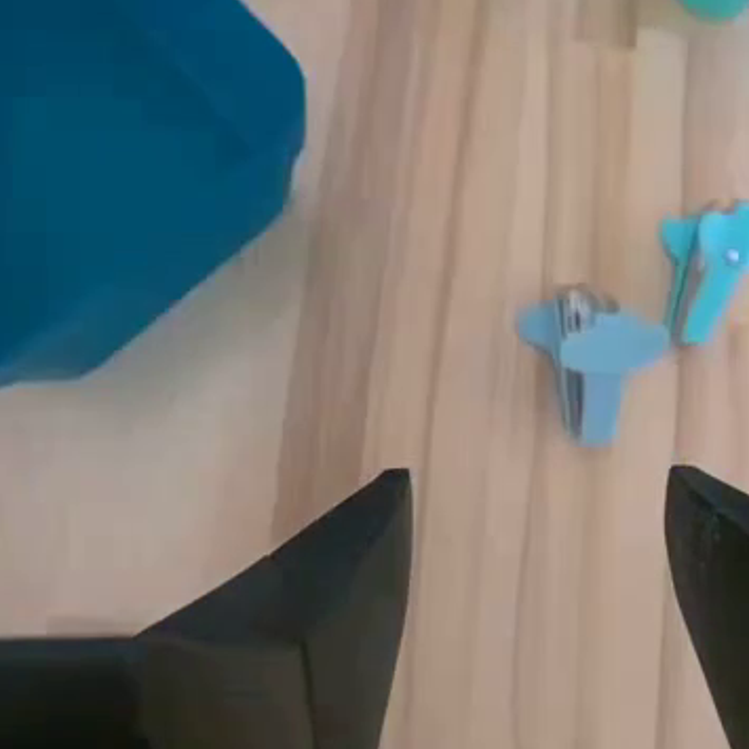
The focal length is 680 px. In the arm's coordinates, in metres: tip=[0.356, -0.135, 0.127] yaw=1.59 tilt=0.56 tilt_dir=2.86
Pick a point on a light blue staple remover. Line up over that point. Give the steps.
Light blue staple remover: at (600, 342)
Where the gripper would land: (438, 496)
Gap right in the image ≈ 0.046 m
Gap up in the image ≈ 0.048 m
Image right, in the arm's axes = (cos(yaw), sin(yaw)) = (cos(1.59), sin(1.59)) = (-0.019, 1.000)
Image up, in the arm's axes = (-sin(yaw), cos(yaw)) = (-1.000, -0.019)
Move = gap right · image right + gap up · image up = 0.046 · (-0.019, 1.000) + 0.048 · (-1.000, -0.019) = (-0.049, 0.045) m
New position = tip + move = (0.356, -0.135) + (-0.049, 0.045) = (0.307, -0.090) m
Length of the move = √((-0.049)² + 0.045²) = 0.067 m
Lined up to begin with (within 0.02 m)? 0.067 ≥ 0.02, so no
